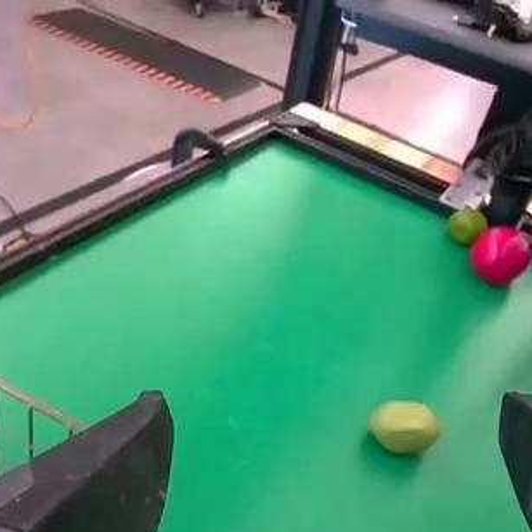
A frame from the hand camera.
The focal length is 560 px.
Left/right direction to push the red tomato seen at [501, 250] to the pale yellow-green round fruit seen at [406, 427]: left.
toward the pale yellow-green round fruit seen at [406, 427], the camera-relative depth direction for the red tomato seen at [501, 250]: closer
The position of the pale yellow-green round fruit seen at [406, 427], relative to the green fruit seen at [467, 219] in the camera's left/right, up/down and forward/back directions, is 148 mm to the left, 223 mm down and 308 mm back.
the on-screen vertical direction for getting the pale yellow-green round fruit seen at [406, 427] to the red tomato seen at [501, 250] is up
